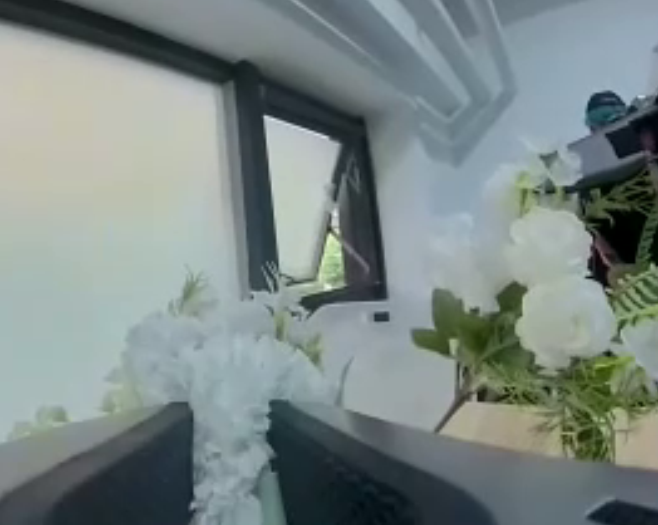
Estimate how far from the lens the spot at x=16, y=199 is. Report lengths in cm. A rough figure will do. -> Roughly 61 centimetres
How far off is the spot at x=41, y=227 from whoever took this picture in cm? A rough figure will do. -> Roughly 66 centimetres
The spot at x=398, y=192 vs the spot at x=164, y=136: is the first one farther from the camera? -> Yes
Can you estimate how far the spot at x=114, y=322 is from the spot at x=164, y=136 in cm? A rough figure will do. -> Roughly 54 centimetres
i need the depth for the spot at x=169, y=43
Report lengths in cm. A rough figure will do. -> Roughly 89 centimetres
